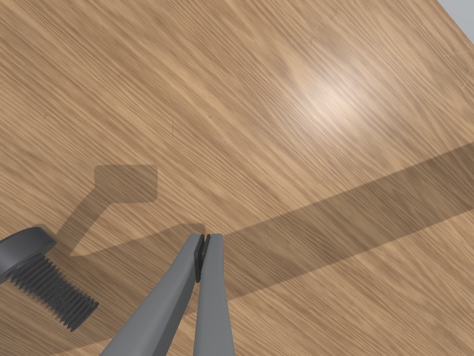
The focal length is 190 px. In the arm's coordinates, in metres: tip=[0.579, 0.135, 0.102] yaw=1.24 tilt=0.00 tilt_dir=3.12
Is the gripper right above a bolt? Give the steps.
Bolt: at (41, 276)
Where the gripper would land: (212, 224)
Gap right in the image ≈ -0.108 m
Gap up in the image ≈ -0.022 m
Image right, in the arm's axes = (cos(yaw), sin(yaw)) = (cos(1.24), sin(1.24)) = (0.325, 0.946)
Image up, in the arm's axes = (-sin(yaw), cos(yaw)) = (-0.946, 0.325)
Move = gap right * image right + gap up * image up = -0.108 * (0.325, 0.946) + (-0.022) * (-0.946, 0.325) = (-0.014, -0.109) m
New position = tip + move = (0.579, 0.135) + (-0.014, -0.109) = (0.565, 0.026) m
Length of the move = sqrt((-0.014)^2 + (-0.109)^2) = 0.110 m
Lined up (within 0.02 m)? 0.110 >= 0.02, so no
